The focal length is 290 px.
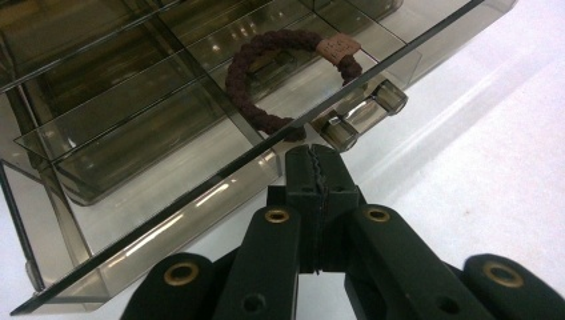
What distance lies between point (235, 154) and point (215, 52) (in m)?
0.086

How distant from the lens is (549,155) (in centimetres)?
14.3

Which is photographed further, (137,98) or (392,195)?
(137,98)

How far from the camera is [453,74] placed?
17.3cm

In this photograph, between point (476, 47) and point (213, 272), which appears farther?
point (476, 47)

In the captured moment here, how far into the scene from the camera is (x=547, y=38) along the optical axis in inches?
7.08

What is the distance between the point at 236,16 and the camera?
21.9 centimetres

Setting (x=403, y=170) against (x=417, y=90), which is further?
(x=417, y=90)

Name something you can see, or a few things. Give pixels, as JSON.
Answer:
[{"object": "dark braided hair tie", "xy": [253, 100]}, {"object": "small clear handle", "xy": [363, 114]}]

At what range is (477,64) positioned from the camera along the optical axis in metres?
0.175

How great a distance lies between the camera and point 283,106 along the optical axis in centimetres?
17.2

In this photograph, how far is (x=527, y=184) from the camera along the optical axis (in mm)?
137

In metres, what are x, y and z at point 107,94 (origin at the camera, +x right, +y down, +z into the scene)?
(-0.116, -0.044, 0.191)

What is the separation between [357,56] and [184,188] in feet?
0.439

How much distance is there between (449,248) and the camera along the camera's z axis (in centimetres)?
12.7

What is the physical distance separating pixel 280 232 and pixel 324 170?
28mm

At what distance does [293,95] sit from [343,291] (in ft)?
0.362

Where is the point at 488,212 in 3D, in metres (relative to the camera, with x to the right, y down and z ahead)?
(0.095, 0.024, 0.132)
